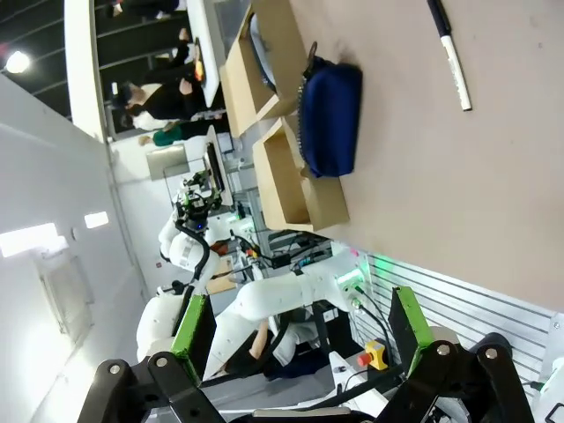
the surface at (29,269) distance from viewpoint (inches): 75.4
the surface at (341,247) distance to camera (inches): 41.3
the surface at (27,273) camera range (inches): 73.8
